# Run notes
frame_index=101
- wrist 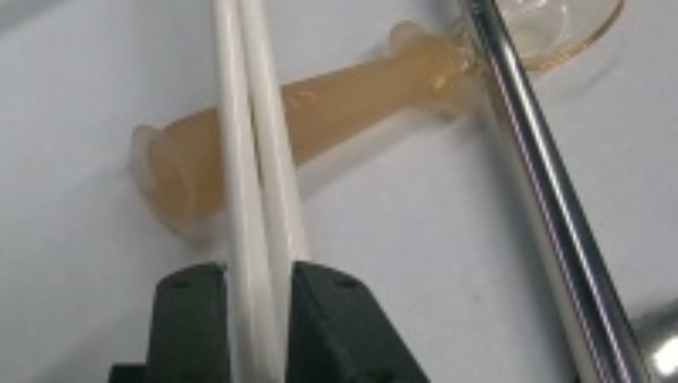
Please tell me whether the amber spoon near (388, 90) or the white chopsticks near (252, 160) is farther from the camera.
the amber spoon
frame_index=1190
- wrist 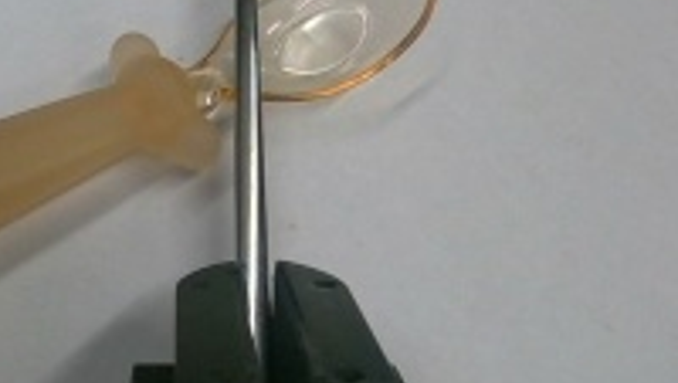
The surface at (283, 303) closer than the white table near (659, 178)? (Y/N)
Y
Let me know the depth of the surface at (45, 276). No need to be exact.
~110 millimetres
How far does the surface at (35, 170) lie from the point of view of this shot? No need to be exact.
~112 millimetres
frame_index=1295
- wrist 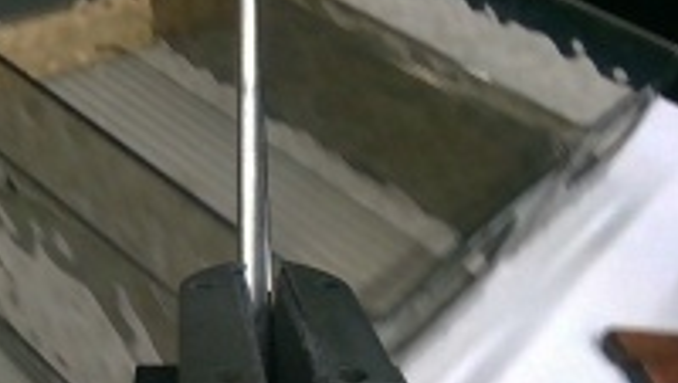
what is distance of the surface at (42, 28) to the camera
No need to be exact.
~384 millimetres
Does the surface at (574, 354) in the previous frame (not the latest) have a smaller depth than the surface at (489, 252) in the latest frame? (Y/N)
Y
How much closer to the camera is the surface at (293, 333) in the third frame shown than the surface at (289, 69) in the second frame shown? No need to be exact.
58 millimetres
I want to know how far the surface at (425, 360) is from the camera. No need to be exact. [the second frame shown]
~124 millimetres
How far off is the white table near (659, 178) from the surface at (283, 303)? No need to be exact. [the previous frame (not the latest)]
~98 millimetres
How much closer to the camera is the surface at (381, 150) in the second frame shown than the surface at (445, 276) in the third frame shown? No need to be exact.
92 millimetres
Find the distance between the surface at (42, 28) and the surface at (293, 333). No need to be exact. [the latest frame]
~349 millimetres
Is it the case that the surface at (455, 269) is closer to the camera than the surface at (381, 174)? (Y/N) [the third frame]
Y
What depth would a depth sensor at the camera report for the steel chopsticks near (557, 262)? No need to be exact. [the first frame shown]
~156 millimetres
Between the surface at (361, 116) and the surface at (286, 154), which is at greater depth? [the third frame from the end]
the surface at (361, 116)
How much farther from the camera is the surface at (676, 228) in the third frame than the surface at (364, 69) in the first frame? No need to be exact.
284 millimetres
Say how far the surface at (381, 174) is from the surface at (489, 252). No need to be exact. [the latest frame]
~86 millimetres
